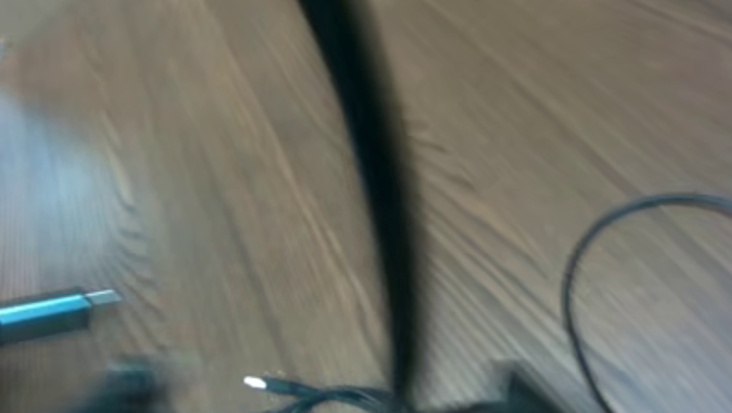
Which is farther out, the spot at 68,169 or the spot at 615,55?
spot at 68,169
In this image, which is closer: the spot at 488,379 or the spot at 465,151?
spot at 488,379
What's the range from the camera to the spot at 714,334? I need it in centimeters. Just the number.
38.3
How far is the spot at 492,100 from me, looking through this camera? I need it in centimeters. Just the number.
53.1
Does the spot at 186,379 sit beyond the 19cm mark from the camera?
yes
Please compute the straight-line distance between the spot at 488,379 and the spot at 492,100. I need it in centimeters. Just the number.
24.5
